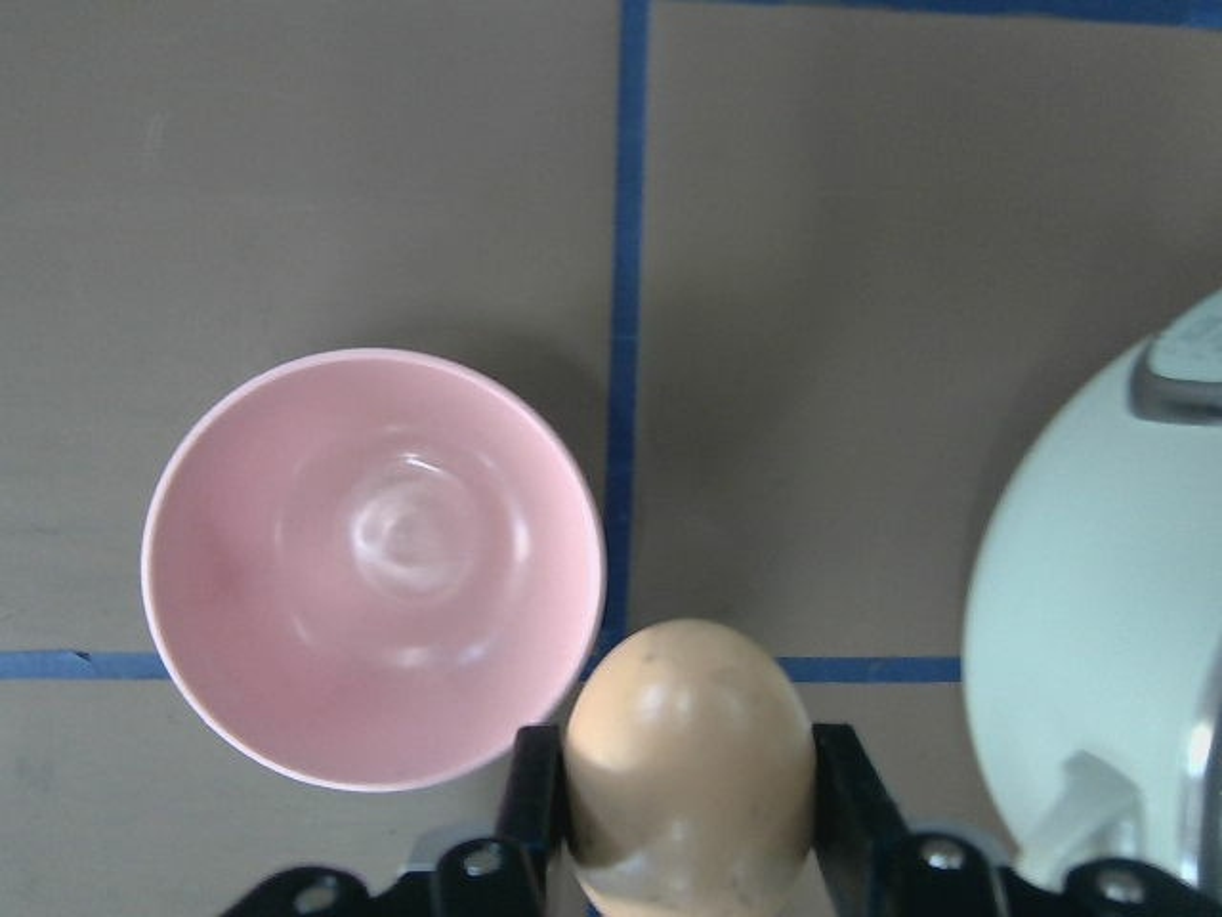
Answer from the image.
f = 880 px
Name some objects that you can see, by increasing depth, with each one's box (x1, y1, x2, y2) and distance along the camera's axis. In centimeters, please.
- white electric kettle: [964, 292, 1222, 896]; 24.6 cm
- pink bowl: [141, 350, 603, 791]; 30.0 cm

